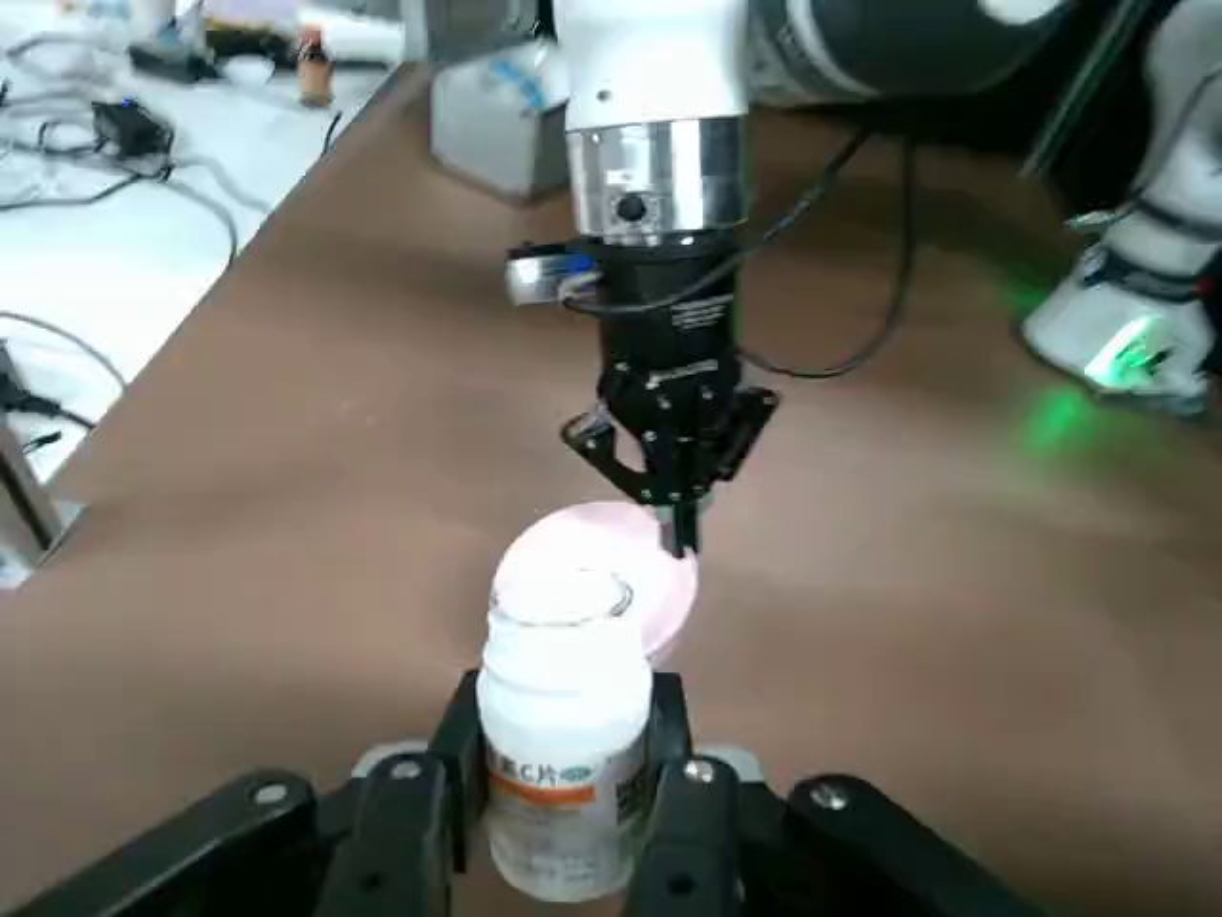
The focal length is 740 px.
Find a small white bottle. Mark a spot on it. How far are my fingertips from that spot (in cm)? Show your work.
Where the fingertips would meet: at (575, 709), depth ≈ 15.6 cm
Small white bottle: at (566, 677), depth ≈ 12.1 cm
Ahead = object depth - fingertip depth = 12.1 - 15.6 = -3.5 cm
Right of the fingertips ≈ 0.0 cm
Down from the fingertips ≈ -1.7 cm
Distance = √(ahead² + right² + down²) = √((-3.5)² + 0.0² + (-1.7)²) = 3.9 cm
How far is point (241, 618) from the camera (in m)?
0.494
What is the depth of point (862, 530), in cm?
65.8
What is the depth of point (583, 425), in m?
0.440
